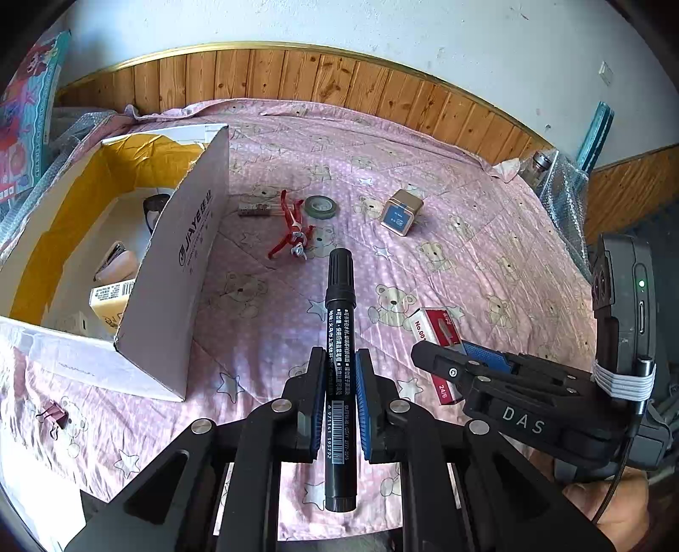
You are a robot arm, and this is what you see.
Operator: So how far away from us is the point at <382, 336> in this picture? Use cm.
Robot: 28.0cm
Operator: Let me know how far beyond the point at <517, 272> the point at <270, 112> sits along the viewing direction. Use cm.
Robot: 15.3cm
Operator: Report the depth value at the point at <234, 225>. Use cm.
Robot: 33.2cm
Operator: what is distance of the point at <184, 201> to the camera
Use cm.
Robot: 18.6cm
Operator: What is the true 3D distance from the point at <298, 494> to the point at <234, 225>? Use cm.
Robot: 32.5cm
Operator: Compare the depth of the point at <298, 494> and the point at <363, 421>; which is closer to the camera?
Robot: the point at <363, 421>
